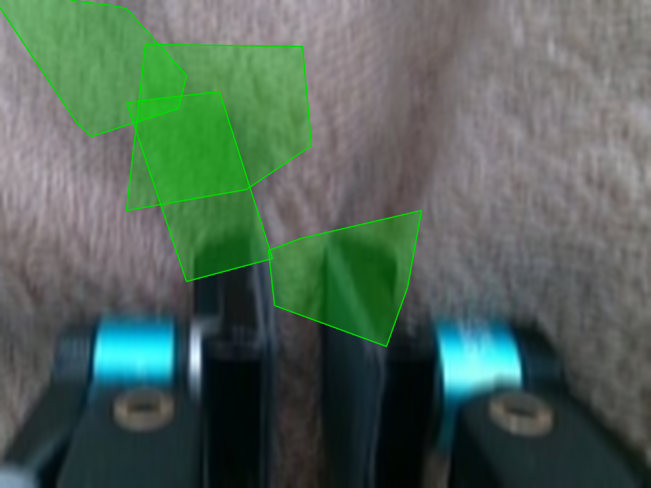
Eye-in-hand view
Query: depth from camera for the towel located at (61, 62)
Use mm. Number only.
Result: 106
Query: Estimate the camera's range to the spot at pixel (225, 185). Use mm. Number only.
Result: 106
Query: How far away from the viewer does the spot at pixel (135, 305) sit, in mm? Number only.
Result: 100
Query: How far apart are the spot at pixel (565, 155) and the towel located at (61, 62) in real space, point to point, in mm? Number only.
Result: 73
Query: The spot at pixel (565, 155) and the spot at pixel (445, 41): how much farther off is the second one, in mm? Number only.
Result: 28
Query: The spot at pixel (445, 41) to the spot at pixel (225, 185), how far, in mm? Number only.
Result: 49
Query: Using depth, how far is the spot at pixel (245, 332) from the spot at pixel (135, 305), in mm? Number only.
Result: 27
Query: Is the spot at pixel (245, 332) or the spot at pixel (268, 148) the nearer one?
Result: spot at pixel (245, 332)
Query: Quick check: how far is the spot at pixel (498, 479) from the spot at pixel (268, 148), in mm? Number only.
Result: 56
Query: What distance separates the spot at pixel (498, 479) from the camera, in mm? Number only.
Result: 65
